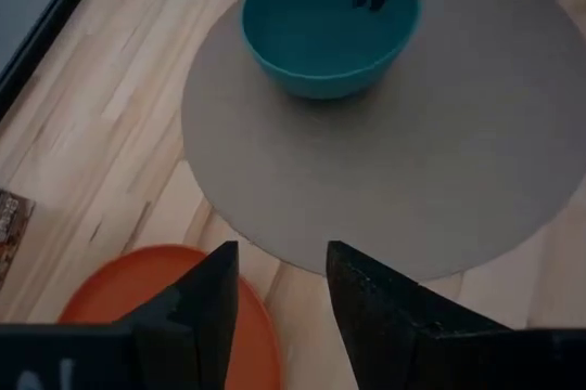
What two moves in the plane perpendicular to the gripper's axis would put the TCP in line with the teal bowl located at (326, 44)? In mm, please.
You'd move 62 millimeters right and 81 millimeters up.
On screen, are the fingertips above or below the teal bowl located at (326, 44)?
The fingertips appear below the teal bowl located at (326, 44) in the picture.
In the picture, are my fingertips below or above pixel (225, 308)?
In the picture, the fingertips are above pixel (225, 308).
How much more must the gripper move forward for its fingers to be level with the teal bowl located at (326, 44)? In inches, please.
11.7 inches ahead.
